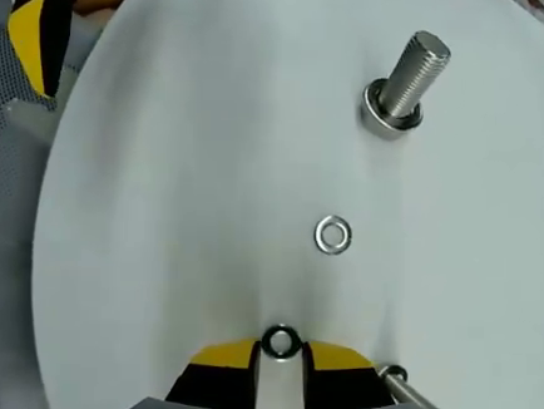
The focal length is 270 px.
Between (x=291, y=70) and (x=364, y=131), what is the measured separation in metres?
0.06

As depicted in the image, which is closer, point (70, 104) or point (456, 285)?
point (456, 285)

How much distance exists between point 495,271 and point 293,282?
135mm

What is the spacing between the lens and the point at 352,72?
0.512ft

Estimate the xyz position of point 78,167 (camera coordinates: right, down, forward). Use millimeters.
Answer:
(-130, -28, 144)

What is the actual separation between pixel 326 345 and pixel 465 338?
9.9 cm

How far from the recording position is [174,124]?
0.15 metres

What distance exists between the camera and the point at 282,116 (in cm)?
14.7

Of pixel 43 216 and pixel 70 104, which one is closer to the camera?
pixel 43 216

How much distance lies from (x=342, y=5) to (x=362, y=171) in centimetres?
16.0

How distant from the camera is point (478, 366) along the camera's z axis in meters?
0.11

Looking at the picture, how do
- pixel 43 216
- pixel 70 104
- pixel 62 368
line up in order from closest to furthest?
pixel 62 368, pixel 43 216, pixel 70 104

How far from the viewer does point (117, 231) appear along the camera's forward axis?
0.437 feet

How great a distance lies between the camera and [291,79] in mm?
154

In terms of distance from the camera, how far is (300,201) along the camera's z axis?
0.443ft

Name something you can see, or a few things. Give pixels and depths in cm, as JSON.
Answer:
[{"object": "large upright bolt", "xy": [408, 84], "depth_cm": 10.5}, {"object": "small upright bolt", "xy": [411, 394], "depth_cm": 8.6}, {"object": "loose small washer", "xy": [332, 235], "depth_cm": 13.1}]

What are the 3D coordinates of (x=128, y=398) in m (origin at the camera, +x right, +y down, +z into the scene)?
(-0.086, 0.112, 0.109)

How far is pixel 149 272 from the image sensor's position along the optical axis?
0.418ft
